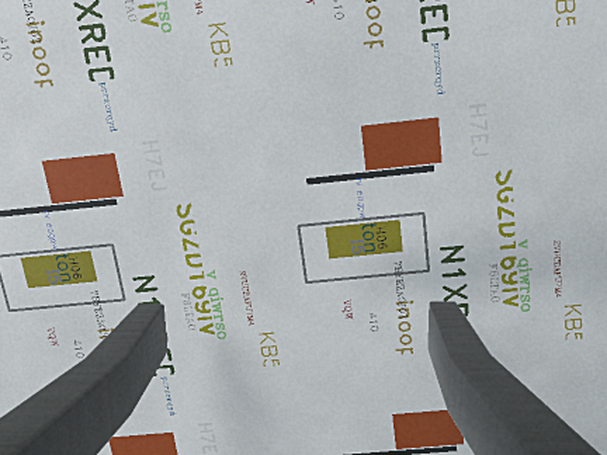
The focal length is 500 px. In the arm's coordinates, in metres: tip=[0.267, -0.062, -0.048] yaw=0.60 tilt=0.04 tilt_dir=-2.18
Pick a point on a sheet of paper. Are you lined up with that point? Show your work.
Sheet of paper: at (353, 211)
Where the gripper would land: (307, 280)
Gap right in the image ≈ 0.014 m
Gap up in the image ≈ 0.022 m
Image right, in the arm's axes = (cos(yaw), sin(yaw)) = (cos(0.60), sin(0.60)) = (0.825, 0.565)
Image up, in the arm's axes = (-sin(yaw), cos(yaw)) = (-0.565, 0.825)
Move = gap right × image right + gap up × image up = 0.014 × (0.825, 0.565) + 0.022 × (-0.565, 0.825) = (-0.001, 0.026) m
Goal = tip + move = (0.267, -0.062) + (-0.001, 0.026) = (0.266, -0.036) m
Distance to move = √((-0.001)² + 0.026²) = 0.026 m
Lined up (within 0.02 m)? 0.026 ≥ 0.02, so no
